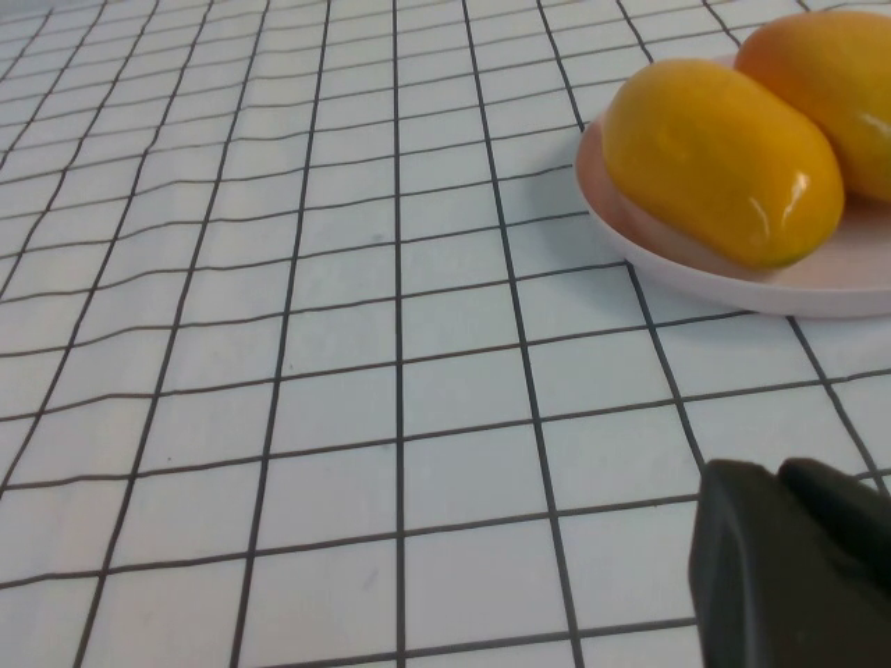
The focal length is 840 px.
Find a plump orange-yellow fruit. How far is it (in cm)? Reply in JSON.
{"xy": [703, 146], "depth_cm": 30.2}
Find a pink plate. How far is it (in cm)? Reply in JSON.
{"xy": [842, 281], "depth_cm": 31.0}
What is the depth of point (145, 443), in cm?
30.8
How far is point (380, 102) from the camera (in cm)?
47.9
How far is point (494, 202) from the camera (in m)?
0.388
